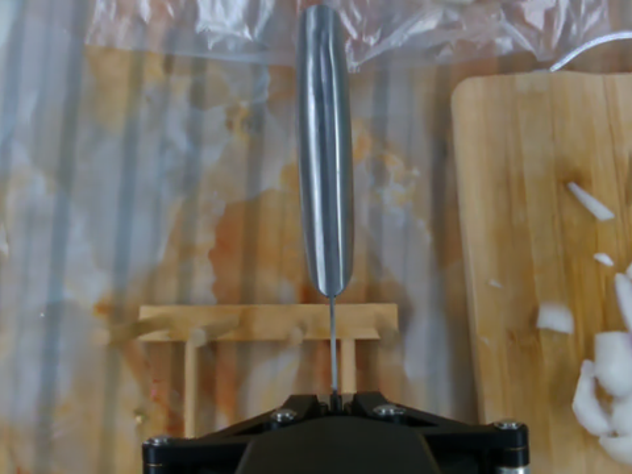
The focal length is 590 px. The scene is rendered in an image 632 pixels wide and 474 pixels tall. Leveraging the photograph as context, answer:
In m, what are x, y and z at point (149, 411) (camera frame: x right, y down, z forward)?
(-0.104, 0.109, 0.376)

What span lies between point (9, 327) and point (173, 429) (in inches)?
4.81

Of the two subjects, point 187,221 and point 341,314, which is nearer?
point 341,314

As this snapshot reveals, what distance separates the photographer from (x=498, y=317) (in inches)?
14.01

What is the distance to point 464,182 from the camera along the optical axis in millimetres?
367

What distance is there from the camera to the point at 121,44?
39.8cm

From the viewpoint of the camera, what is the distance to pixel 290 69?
0.394m

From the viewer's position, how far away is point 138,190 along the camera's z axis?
0.390 m

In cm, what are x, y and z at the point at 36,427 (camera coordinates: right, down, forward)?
(-17.4, 11.9, 37.8)

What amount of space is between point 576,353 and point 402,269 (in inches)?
4.55

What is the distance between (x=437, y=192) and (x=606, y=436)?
17.6cm

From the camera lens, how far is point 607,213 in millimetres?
352

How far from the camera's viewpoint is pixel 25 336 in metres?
0.384

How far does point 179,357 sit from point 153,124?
0.151 meters

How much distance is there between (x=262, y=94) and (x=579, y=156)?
8.07 inches

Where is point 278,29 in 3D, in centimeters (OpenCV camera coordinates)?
(-2.4, -13.6, 39.3)

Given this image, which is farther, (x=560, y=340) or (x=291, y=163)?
(x=291, y=163)

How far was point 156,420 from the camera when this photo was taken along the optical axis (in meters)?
0.375

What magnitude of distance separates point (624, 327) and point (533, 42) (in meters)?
0.189

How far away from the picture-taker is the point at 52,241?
0.389 m
